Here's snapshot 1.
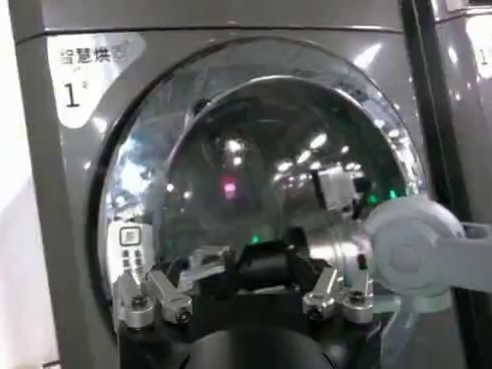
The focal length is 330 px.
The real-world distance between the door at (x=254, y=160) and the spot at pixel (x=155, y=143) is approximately 15.8 cm.
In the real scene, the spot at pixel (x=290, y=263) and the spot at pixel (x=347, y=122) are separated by 32.6 cm, point to point.
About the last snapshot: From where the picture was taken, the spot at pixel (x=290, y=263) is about 31.3 cm away.
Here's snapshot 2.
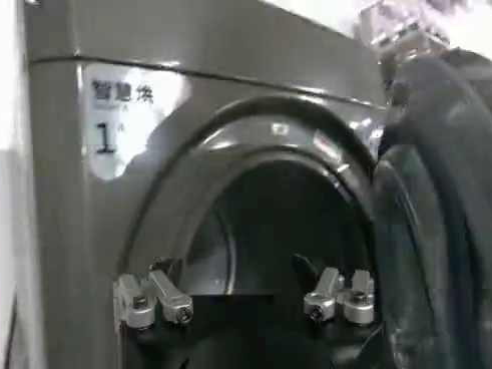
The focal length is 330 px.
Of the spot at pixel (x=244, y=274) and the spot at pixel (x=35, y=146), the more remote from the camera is the spot at pixel (x=244, y=274).
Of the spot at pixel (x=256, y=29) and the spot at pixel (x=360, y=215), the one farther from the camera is the spot at pixel (x=360, y=215).
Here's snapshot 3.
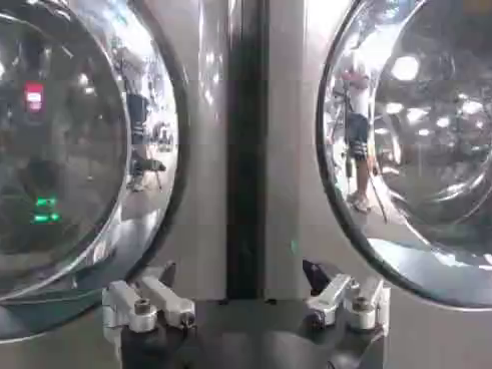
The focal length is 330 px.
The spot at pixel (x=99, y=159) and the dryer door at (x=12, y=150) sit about 12.6 cm from each other.
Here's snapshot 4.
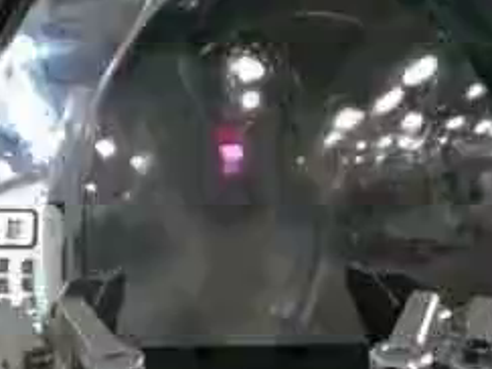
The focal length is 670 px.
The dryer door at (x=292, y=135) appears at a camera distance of 49.8 cm.
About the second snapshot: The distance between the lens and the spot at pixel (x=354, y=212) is 57.6 cm.
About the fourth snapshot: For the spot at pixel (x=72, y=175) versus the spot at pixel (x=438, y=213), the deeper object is the spot at pixel (x=438, y=213).
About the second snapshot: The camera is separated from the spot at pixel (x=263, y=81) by 47.7 cm.
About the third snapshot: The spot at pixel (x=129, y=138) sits 45.4 cm from the camera.
